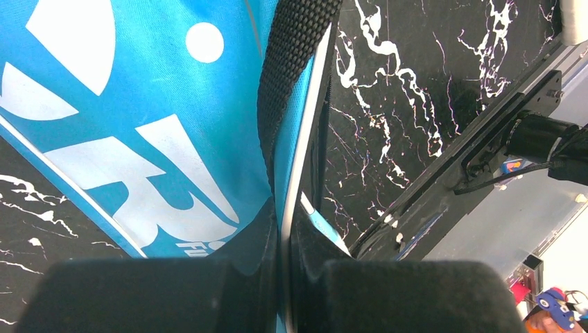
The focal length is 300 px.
1. What depth would a depth sensor at the camera report for point (x=432, y=64)? No need to be exact.
307 millimeters.
2. What is the depth separation between point (x=371, y=68) and point (x=414, y=107), the farther of the two? No need to be exact.
48 millimeters.
3. How much farther than point (x=253, y=241) is point (x=75, y=224) from the camera? No need to be exact.
119 millimeters.
